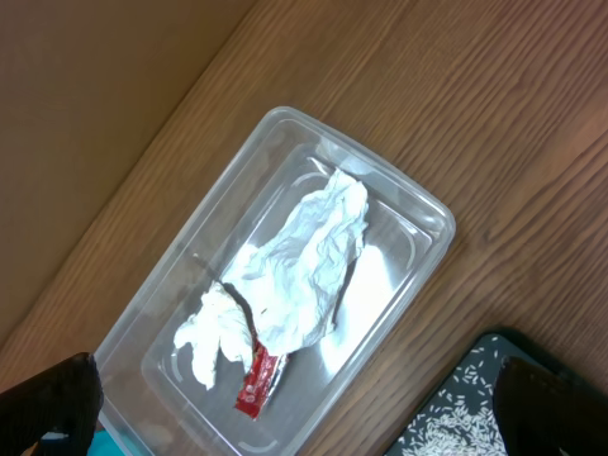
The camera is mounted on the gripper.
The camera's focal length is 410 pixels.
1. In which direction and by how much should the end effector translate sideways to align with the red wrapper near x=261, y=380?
Left 3.3 cm.
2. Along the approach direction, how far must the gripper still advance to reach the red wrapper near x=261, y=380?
Approx. 21.9 cm.
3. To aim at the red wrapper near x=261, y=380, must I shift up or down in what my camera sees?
Down.
